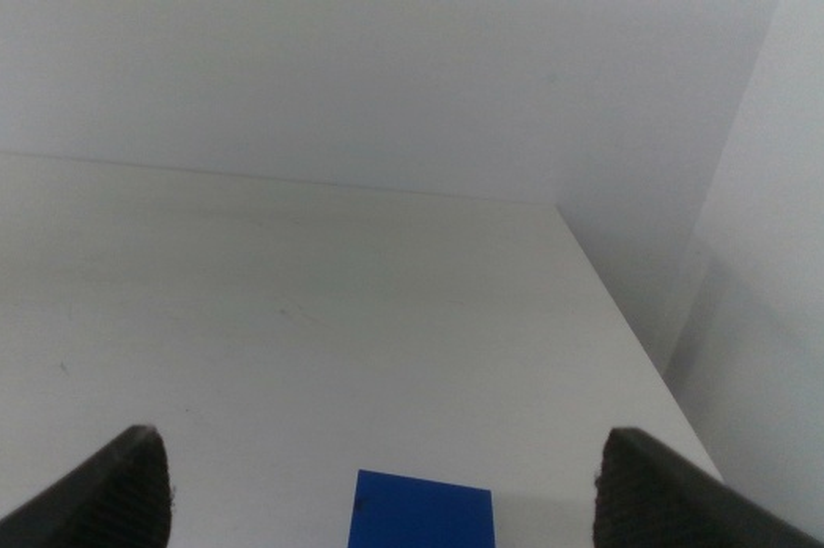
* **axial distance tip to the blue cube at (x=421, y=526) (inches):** 4.1
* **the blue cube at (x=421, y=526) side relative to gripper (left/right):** right
